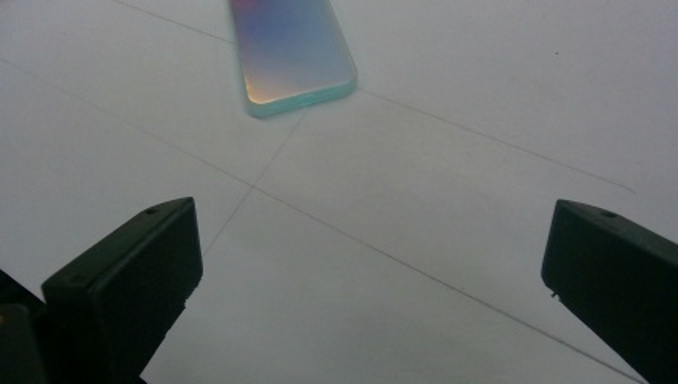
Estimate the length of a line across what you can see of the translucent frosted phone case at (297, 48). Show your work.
Actual size ≈ 7.3 cm
Edge pixels: (241, 59), (343, 40)
Size in pixels = √((343 − 241)² + (59 − 40)²) = 104 px
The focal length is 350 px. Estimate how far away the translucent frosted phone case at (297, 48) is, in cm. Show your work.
Distance = focal length × actual size ÷ size in pixels = 350 × 7.3 ÷ 104 = 24.6 cm
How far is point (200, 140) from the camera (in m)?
0.223
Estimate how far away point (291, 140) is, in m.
0.217
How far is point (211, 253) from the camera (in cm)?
18.9
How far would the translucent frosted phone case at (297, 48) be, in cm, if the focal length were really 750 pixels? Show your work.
Distance = focal length × actual size ÷ size in pixels = 750 × 7.3 ÷ 104 = 52.6 cm
